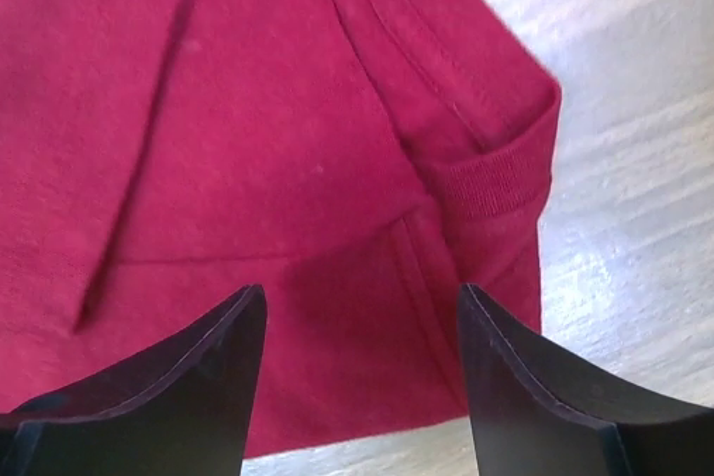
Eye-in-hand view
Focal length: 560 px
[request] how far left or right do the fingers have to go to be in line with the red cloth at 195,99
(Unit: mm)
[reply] 50 millimeters to the left to line up with the red cloth at 195,99.
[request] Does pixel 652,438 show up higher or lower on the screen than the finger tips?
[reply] Pixel 652,438 is lower in the photo.
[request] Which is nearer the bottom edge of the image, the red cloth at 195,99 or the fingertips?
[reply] The fingertips are closer to the bottom edge than the red cloth at 195,99.
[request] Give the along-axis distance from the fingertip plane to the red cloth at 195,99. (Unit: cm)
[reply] Approximately 5.5 centimeters.
